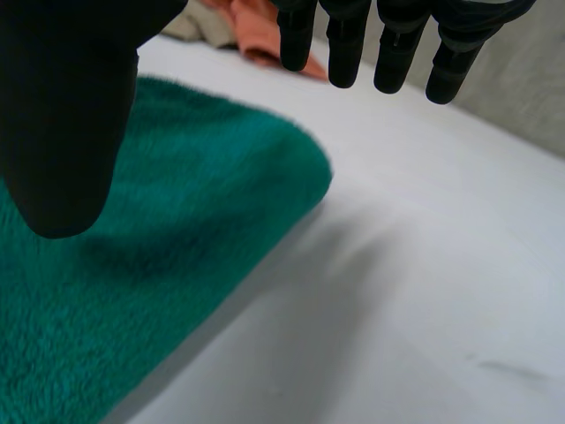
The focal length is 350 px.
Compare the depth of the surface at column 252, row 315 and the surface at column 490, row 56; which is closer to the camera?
The surface at column 252, row 315.

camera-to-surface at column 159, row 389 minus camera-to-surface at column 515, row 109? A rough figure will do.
About -0.43 metres.

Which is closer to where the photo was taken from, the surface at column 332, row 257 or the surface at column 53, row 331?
The surface at column 53, row 331.

